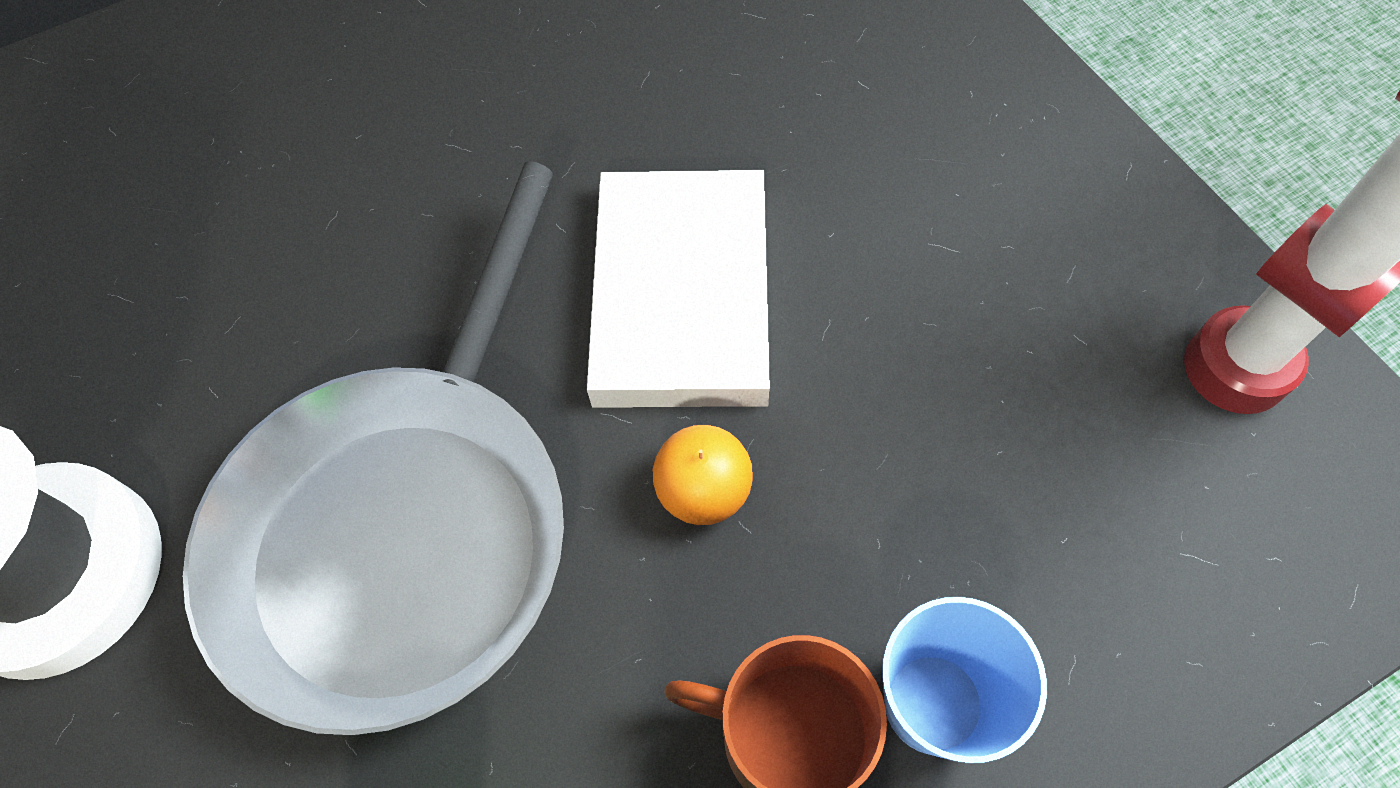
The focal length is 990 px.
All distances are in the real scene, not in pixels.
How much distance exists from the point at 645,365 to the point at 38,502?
38.3cm

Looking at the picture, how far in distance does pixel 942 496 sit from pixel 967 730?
15.2cm

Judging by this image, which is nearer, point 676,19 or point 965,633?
point 965,633

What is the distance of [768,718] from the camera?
61.2 cm

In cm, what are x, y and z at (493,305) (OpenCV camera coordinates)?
(-14.4, -6.2, 69.3)

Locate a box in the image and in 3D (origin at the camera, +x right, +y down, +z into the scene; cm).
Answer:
(680, 291), at (-1.4, -7.4, 71.7)

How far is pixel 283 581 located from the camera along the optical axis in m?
0.660

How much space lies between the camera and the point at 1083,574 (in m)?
0.649

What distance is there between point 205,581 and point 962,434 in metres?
0.509

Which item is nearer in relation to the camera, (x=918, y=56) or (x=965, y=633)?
(x=965, y=633)

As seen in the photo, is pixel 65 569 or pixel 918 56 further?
pixel 918 56

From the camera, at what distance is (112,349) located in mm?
746

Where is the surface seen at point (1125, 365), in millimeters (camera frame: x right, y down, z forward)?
(306, -20, 714)

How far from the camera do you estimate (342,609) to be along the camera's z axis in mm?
650

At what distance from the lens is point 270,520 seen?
0.679 m

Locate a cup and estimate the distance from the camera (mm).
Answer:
(963, 681), 618 mm

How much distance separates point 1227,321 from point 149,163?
0.843m

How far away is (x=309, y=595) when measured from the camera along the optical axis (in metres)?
0.655

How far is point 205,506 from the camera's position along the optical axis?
0.642 m
